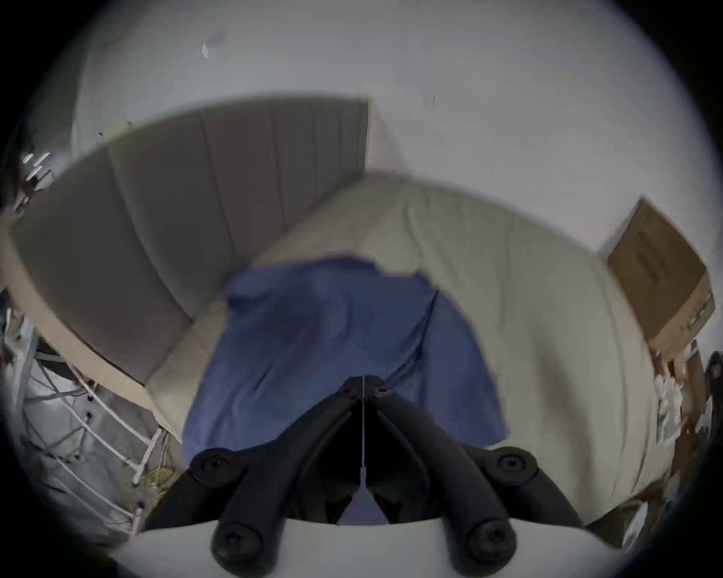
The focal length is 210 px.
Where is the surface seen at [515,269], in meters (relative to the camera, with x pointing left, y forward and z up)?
(-0.394, 0.458, 0.053)

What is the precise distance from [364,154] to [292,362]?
93.8cm

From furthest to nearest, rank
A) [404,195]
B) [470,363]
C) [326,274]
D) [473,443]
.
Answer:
[404,195]
[326,274]
[470,363]
[473,443]

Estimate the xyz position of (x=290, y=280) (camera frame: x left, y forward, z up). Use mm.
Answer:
(117, 338, 15)

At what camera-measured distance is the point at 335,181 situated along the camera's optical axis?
67.4cm

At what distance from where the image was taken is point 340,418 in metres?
0.074

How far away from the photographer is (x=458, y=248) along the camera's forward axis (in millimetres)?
484

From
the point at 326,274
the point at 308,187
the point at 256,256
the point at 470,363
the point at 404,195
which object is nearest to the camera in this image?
the point at 470,363

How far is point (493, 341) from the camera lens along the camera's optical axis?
31.9cm

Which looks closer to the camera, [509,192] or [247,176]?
[247,176]

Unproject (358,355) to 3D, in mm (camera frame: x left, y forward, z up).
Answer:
(5, 282, -89)

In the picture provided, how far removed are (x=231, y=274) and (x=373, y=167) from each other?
2.607 ft

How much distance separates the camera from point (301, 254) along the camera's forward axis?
1.420 ft

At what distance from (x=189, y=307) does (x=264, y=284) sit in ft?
0.472

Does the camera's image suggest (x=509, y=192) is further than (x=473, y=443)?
Yes

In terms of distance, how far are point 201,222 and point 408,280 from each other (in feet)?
1.162

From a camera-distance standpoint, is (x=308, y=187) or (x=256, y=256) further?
(x=308, y=187)

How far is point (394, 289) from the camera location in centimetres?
34.6

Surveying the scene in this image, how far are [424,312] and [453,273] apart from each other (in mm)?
153

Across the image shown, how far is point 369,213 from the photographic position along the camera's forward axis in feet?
1.842

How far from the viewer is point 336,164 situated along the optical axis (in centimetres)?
63.3

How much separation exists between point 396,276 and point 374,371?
170mm

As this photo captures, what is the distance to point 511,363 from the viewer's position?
0.292m
